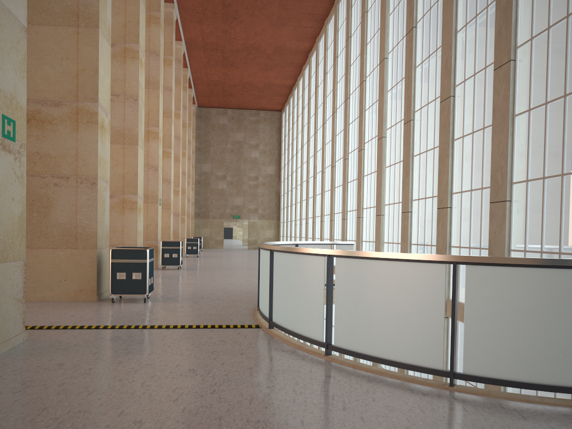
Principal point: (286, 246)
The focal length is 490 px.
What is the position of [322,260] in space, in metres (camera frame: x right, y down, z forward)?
(0.61, 0.22, 8.26)

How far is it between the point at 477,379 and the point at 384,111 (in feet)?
58.0

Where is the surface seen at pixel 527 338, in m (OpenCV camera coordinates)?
(3.01, 1.14, 6.17)

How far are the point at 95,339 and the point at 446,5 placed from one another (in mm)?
14610

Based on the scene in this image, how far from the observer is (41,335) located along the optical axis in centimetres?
937

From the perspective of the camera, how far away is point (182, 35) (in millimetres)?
38292

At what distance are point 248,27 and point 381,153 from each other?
2017 cm

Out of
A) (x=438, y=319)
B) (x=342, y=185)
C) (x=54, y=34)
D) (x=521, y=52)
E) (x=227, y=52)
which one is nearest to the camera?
(x=438, y=319)

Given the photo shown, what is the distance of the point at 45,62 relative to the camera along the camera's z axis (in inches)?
541

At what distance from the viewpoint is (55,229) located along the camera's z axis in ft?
45.6

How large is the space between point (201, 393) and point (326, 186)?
97.2ft

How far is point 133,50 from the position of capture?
20321mm

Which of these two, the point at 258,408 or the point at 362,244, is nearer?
the point at 258,408

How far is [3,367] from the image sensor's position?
7140 mm

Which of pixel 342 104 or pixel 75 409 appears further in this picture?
pixel 342 104

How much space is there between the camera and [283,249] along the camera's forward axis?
9.41 meters

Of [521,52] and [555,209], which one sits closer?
[555,209]

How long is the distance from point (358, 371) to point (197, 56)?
4114 cm

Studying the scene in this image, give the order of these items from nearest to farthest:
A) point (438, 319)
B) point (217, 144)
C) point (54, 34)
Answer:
point (438, 319) → point (54, 34) → point (217, 144)

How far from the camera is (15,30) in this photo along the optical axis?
8.36m

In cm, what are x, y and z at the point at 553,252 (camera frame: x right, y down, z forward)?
(584, 12, 1080)

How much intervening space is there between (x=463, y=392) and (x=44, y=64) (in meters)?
13.5

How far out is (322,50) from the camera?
3697 centimetres
